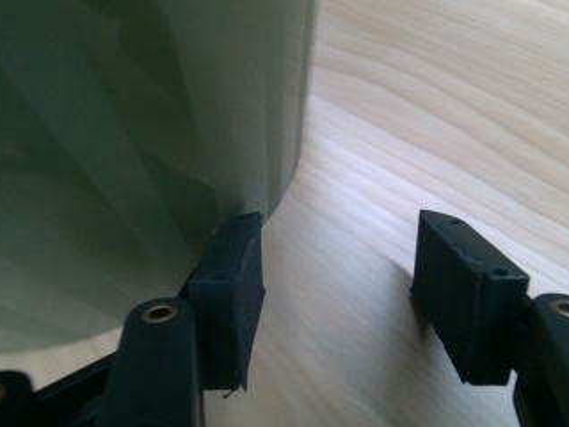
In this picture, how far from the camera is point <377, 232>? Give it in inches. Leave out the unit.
4.6
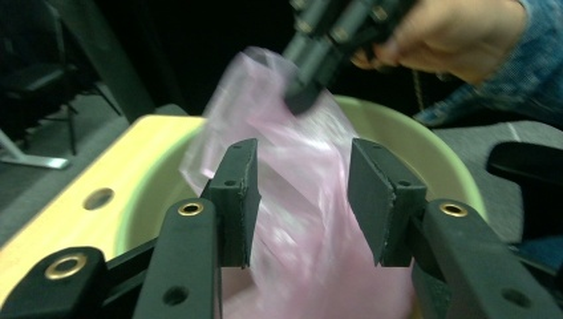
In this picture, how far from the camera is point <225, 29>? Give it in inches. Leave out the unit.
46.4
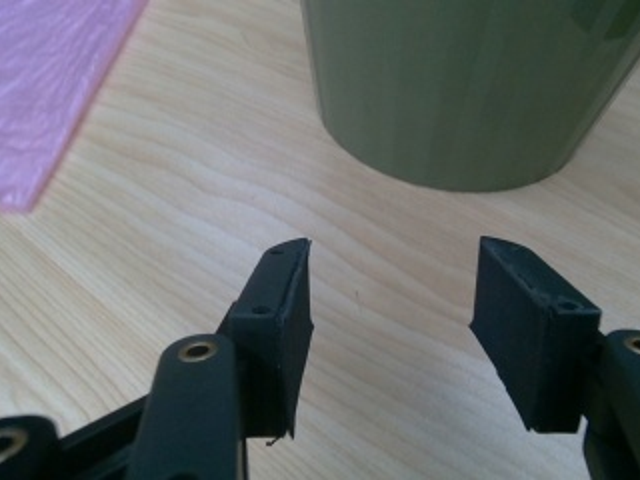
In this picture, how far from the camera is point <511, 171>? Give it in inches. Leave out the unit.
7.9
